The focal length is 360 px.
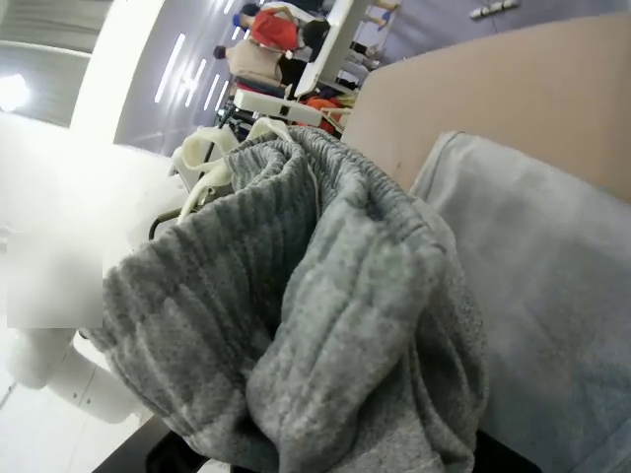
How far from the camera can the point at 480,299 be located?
0.232 metres

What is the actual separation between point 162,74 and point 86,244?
2.407 meters

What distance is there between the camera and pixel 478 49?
11.99 inches

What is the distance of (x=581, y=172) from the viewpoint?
0.170m

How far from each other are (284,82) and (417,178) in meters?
3.780

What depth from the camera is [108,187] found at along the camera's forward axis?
3.441 metres

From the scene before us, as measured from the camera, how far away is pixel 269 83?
3.572 meters

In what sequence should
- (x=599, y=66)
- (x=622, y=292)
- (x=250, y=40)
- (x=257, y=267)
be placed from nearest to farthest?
1. (x=257, y=267)
2. (x=622, y=292)
3. (x=599, y=66)
4. (x=250, y=40)

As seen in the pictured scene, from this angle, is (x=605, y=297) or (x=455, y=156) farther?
(x=455, y=156)

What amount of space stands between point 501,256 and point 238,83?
3.989 meters

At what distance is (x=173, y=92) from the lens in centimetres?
478.1

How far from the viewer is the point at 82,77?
9.531 feet

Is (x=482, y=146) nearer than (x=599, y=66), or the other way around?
(x=599, y=66)

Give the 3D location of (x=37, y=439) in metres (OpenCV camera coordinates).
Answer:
(-2.420, 1.685, 2.103)

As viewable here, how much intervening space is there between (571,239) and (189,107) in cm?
568.2

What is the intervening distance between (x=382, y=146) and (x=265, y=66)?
140.90 inches

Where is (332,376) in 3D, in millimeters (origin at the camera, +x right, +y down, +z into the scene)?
(4, 28, 75)

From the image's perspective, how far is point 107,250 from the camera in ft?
11.839

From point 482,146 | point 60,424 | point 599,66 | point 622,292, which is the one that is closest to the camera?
point 622,292

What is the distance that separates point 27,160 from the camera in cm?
288.3

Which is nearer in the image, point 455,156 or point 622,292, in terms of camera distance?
point 622,292

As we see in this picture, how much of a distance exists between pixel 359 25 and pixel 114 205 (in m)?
3.244

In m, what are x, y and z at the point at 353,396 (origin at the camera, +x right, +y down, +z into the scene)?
(0.009, 0.033, 0.075)
